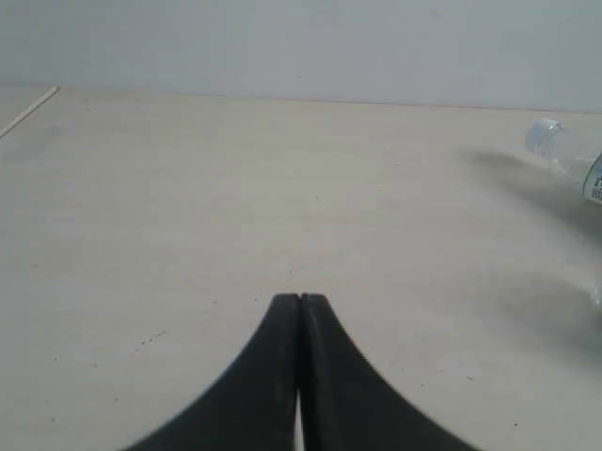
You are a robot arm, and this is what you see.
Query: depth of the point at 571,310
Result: about 35.7 centimeters
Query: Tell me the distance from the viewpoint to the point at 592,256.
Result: about 41.0 centimeters
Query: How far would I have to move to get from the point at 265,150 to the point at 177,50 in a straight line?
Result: about 21.8 centimeters
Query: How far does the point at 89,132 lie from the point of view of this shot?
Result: about 57.6 centimeters
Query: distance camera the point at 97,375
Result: about 30.3 centimeters
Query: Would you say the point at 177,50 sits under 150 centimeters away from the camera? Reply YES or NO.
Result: YES
